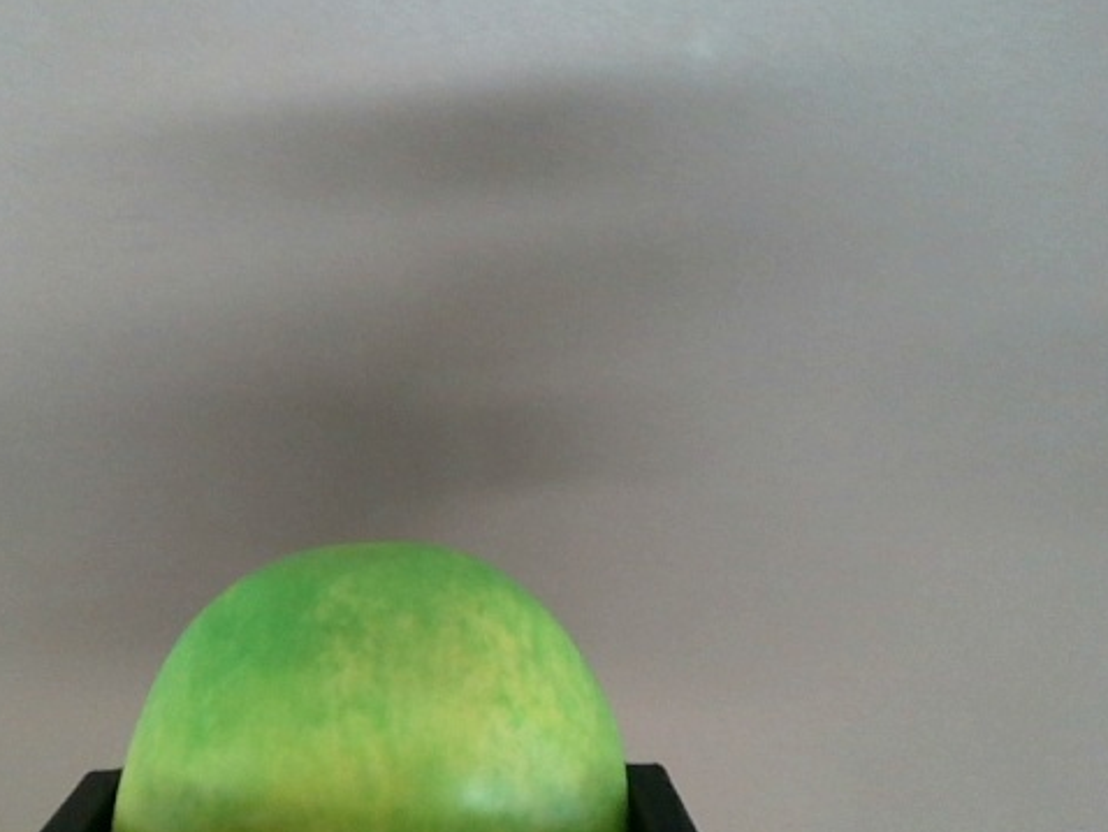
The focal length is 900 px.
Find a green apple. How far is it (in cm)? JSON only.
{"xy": [372, 819], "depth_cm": 11.3}
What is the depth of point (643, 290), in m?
0.317
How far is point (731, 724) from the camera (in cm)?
39.6
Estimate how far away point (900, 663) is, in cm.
37.1
